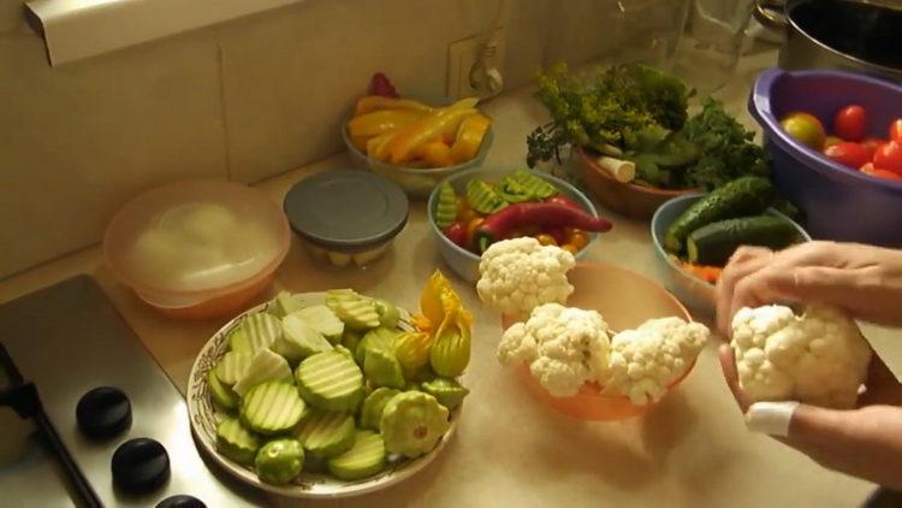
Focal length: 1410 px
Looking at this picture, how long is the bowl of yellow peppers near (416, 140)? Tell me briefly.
The length of the bowl of yellow peppers near (416, 140) is about 0.15 meters.
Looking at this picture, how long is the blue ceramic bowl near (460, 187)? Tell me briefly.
The length of the blue ceramic bowl near (460, 187) is about 0.15 meters.
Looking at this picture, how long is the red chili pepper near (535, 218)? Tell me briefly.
The length of the red chili pepper near (535, 218) is about 0.13 meters.
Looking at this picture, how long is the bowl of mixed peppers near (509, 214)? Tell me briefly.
The length of the bowl of mixed peppers near (509, 214) is about 0.17 meters.
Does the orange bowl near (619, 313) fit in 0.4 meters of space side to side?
yes
